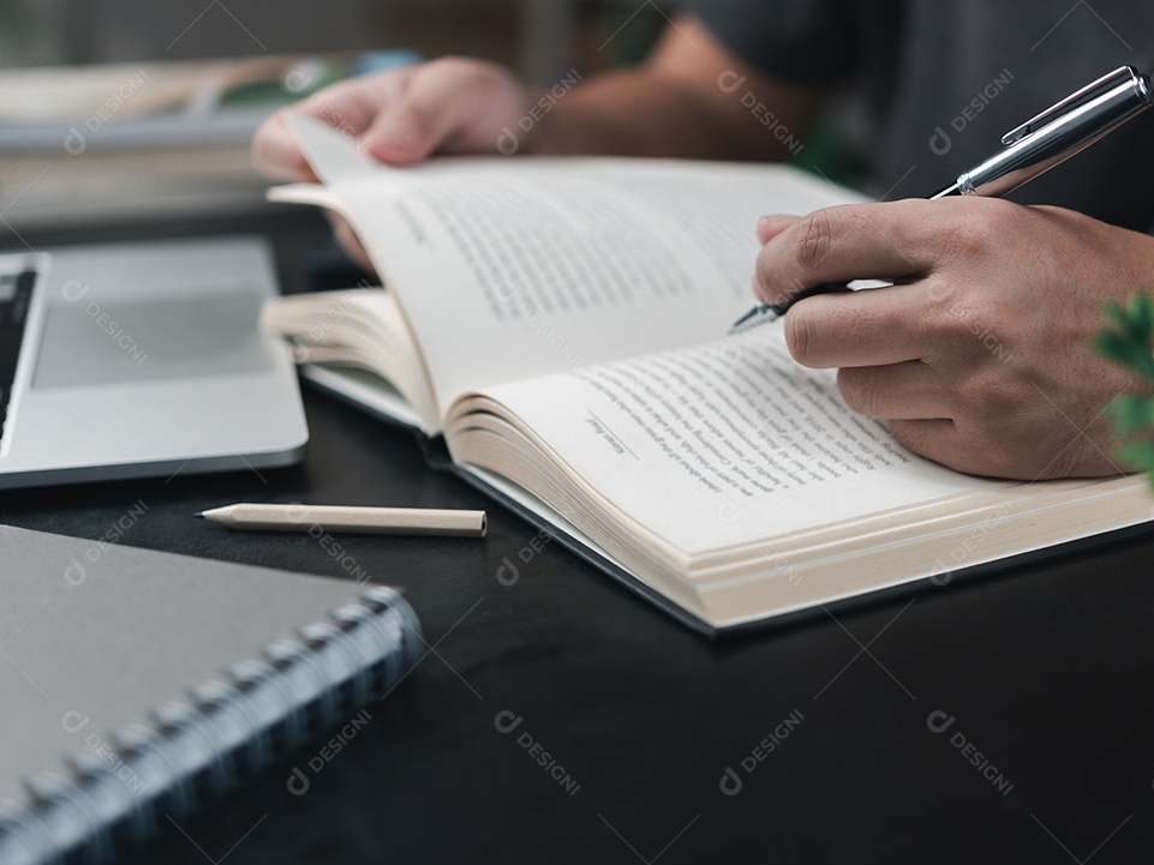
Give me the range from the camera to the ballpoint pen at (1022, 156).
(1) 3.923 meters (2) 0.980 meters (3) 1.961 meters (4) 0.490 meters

(4)

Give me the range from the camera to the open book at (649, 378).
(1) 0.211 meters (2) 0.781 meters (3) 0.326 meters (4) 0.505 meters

(4)

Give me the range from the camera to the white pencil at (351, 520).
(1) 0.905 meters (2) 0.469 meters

(2)

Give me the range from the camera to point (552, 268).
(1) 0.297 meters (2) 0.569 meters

(2)

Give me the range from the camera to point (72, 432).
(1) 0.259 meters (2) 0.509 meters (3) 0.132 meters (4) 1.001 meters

(2)

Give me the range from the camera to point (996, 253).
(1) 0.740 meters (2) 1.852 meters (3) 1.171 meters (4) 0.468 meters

(4)

